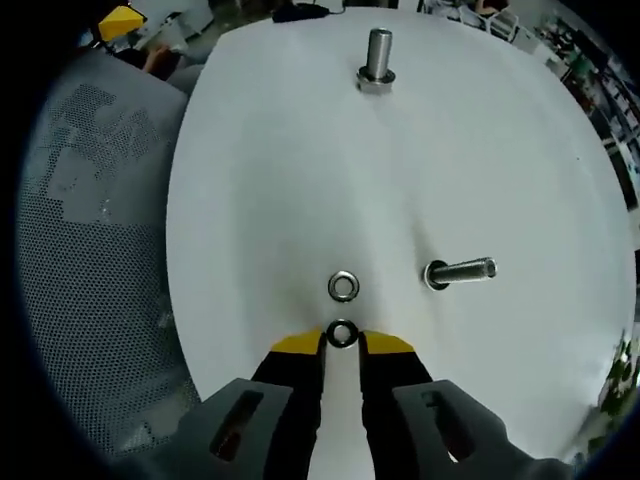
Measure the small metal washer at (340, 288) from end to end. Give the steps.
Real span: about 1.9 cm
Edges: (332, 297), (354, 275)
Apparent span = sqrt((354 - 332)^2 + (297 - 275)^2) = 31 px
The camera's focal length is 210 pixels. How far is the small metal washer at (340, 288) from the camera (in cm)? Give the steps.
Distance = focal length * real span / apparent span = 210 * 1.9 / 31 = 12.9 cm
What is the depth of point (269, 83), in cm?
16.9
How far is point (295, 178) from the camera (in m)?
0.141
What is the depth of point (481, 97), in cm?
16.5
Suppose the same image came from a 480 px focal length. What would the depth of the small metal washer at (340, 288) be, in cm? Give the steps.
Distance = focal length * real span / apparent span = 480 * 1.9 / 31 = 29.4 cm
